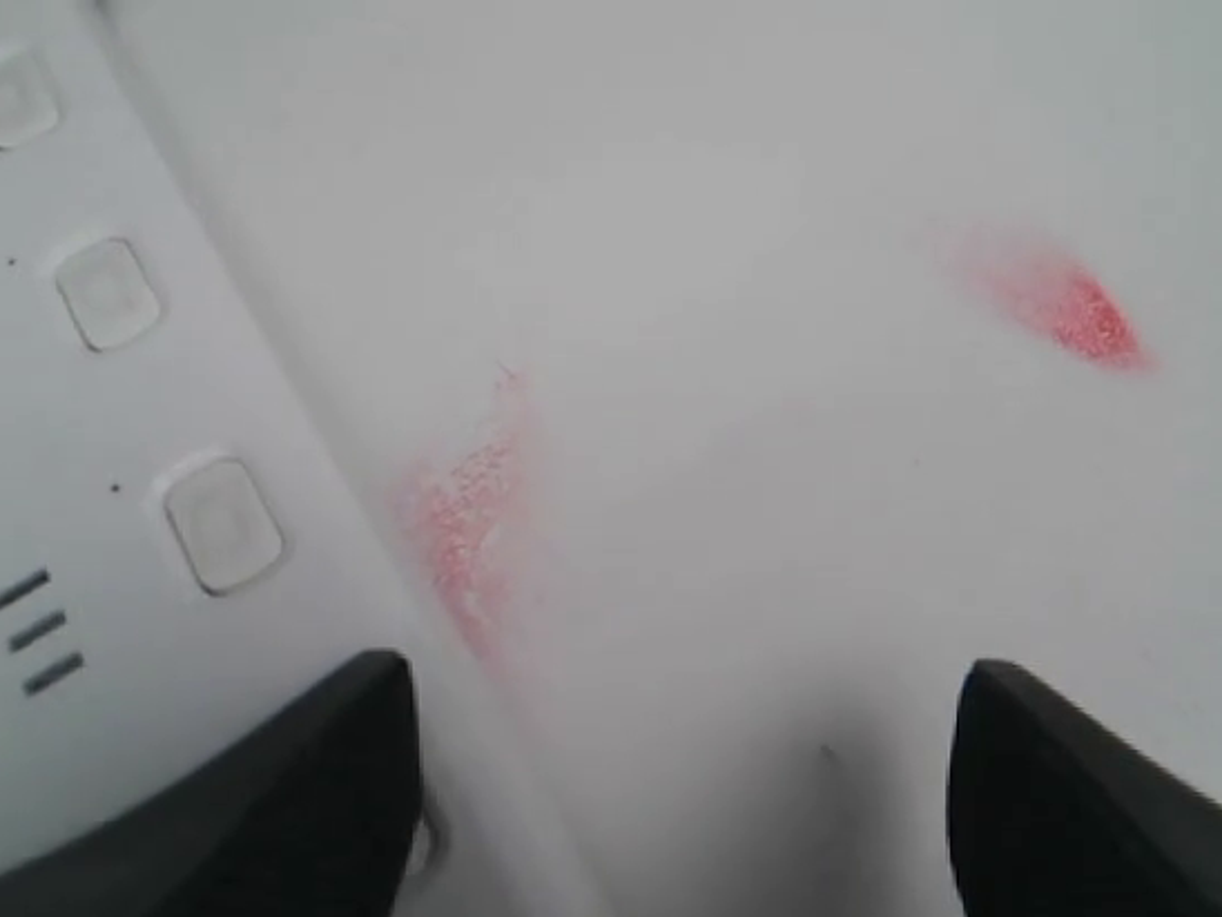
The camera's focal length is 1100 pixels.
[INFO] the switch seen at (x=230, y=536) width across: 0.01 meters
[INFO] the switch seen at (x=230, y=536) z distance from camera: 0.13 meters
